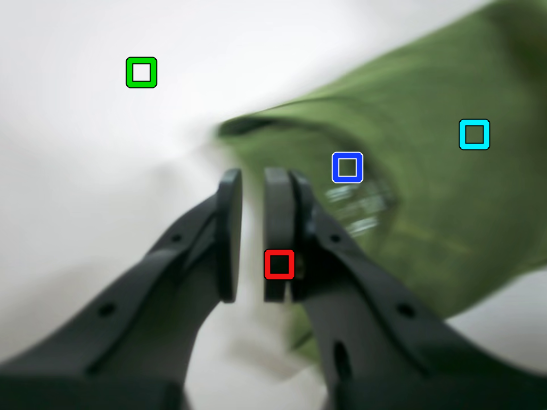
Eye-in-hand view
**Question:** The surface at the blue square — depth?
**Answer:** 21.8 centimeters

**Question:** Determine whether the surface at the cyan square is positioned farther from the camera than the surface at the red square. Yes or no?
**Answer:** yes

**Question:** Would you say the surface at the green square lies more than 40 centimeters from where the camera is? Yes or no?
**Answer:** no

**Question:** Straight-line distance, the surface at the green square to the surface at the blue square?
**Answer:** 17.8 centimeters

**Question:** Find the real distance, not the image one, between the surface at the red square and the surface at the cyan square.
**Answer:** 19.7 centimeters

